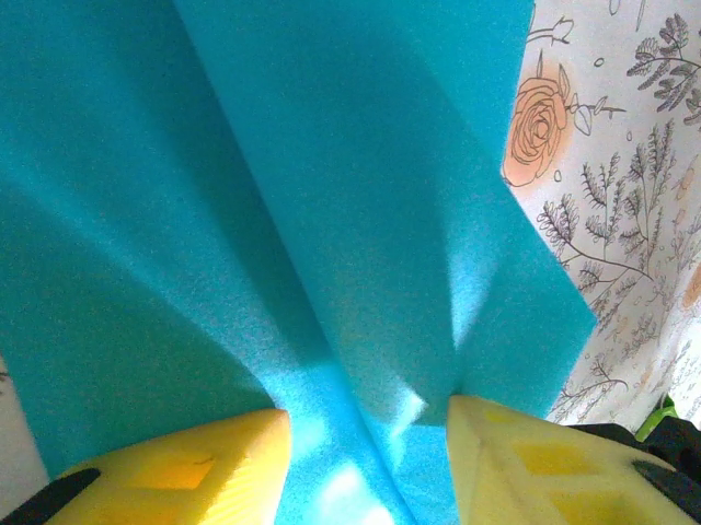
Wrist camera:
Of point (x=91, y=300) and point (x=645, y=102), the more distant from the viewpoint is point (x=645, y=102).
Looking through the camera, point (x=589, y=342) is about seven inches away.
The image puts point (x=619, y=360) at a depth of nine inches.
